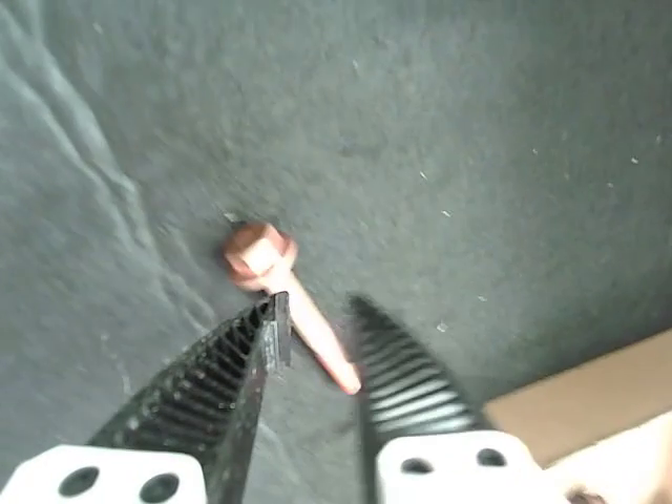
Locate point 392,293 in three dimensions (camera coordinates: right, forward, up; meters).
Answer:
(0.021, 0.154, -0.016)

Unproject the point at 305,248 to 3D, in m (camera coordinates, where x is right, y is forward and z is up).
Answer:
(-0.006, 0.140, -0.001)

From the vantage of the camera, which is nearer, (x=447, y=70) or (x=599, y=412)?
(x=447, y=70)

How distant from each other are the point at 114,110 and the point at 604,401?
0.204 m

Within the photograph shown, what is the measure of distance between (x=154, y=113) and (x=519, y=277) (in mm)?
126

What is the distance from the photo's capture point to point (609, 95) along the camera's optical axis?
15.1 centimetres

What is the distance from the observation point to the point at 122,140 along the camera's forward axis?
0.117 metres

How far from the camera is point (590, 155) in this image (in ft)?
0.515

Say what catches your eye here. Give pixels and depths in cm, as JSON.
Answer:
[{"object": "bolt", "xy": [257, 252], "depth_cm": 12.9}]

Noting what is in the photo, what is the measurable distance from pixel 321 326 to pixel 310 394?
2.5 centimetres

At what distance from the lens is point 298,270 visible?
14.2cm

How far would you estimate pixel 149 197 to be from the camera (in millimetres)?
123

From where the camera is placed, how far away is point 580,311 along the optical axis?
17.9cm

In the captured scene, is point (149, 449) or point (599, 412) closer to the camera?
point (149, 449)

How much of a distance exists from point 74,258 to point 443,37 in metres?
0.114

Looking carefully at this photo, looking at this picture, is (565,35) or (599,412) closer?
(565,35)

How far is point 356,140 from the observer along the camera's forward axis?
0.133 meters

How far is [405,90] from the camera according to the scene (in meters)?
0.132
